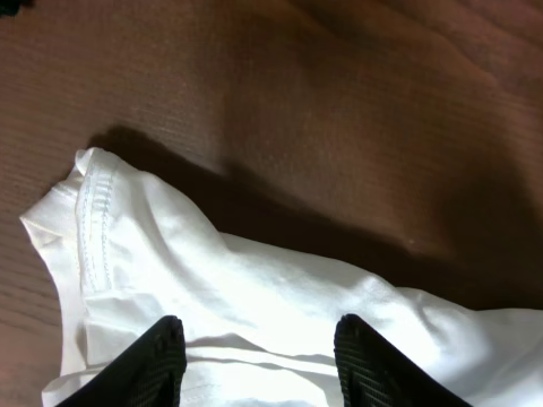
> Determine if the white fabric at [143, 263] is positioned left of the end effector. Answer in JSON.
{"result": true}
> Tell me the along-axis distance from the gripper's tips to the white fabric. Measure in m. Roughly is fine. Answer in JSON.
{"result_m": 0.07}
